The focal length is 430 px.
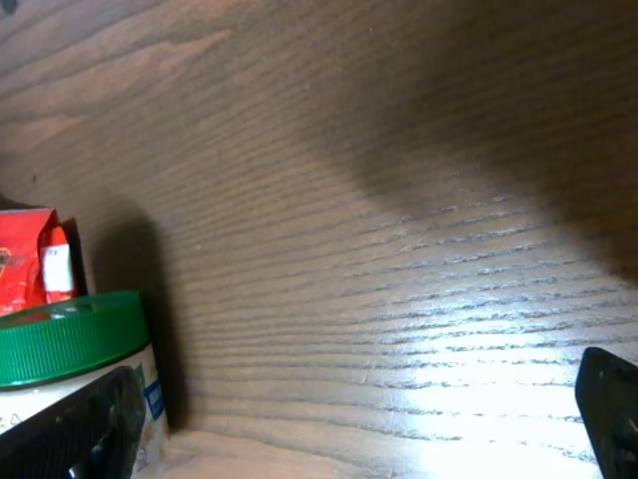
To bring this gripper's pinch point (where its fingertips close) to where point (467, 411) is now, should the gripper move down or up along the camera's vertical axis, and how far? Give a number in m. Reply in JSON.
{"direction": "down", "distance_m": 0.025}

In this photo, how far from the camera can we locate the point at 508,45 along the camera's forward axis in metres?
0.12

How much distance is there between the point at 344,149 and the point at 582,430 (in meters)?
0.12

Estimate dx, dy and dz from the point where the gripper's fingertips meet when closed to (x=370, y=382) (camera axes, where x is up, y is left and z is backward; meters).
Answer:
(-0.020, -0.013, -0.068)

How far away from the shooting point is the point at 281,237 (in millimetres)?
173

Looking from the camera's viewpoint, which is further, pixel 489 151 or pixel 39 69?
pixel 39 69

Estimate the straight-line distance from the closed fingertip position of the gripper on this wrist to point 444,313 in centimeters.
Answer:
6.1

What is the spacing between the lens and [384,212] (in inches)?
5.86

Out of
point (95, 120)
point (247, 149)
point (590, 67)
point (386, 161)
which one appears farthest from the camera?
point (95, 120)

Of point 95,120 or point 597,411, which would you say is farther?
point 95,120

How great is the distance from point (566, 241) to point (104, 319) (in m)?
0.18

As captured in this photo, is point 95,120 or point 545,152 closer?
point 545,152

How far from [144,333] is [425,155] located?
5.97 inches

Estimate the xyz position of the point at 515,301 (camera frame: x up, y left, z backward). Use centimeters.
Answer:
(-1.9, -6.1, -13.1)

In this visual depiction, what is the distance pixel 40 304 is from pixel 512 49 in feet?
0.82

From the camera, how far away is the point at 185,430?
0.22 metres

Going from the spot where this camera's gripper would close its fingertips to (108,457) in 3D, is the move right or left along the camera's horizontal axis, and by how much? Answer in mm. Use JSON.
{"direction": "left", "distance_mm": 48}

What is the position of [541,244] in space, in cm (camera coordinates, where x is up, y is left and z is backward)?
(-0.1, -6.7, -12.4)

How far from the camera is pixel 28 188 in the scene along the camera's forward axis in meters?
0.26

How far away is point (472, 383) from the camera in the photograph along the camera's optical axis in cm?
14.2

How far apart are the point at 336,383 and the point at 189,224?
0.10 meters

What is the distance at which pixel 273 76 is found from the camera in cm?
16.3

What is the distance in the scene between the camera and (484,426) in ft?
0.47

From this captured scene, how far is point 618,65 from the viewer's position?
0.353ft

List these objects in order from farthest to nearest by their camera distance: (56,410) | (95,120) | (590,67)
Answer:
(95,120) > (590,67) > (56,410)

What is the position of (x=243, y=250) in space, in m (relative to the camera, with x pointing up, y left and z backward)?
(-0.005, 0.031, -0.184)

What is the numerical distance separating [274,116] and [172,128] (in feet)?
0.18
